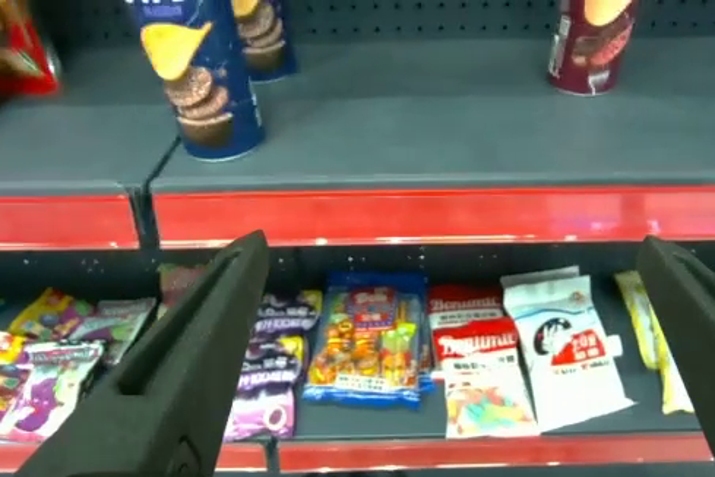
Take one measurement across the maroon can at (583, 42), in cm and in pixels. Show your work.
Real size ≈ 6.3 cm
Opposite edges: (554, 37), (623, 51)
Size in pixels = √((623 - 554)² + (51 - 37)²) = 70 px
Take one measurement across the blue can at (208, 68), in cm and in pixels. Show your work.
Real size ≈ 5.8 cm
Opposite edges: (164, 85), (242, 55)
Size in pixels = √((242 - 164)² + (85 - 55)²) = 84 px
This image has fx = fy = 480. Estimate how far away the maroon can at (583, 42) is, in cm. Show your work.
Depth = focal length · real size / size in pixels = 480 · 6.3 / 70 = 43.2 cm
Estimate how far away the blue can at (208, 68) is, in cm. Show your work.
Depth = focal length · real size / size in pixels = 480 · 5.8 / 84 = 33.1 cm
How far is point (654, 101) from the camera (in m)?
0.45
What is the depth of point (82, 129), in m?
0.42
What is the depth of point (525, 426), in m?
0.66
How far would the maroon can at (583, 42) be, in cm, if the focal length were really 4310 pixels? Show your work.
Depth = focal length · real size / size in pixels = 4310 · 6.3 / 70 = 387.9 cm
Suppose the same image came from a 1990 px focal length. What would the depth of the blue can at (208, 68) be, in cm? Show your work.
Depth = focal length · real size / size in pixels = 1990 · 5.8 / 84 = 137.4 cm
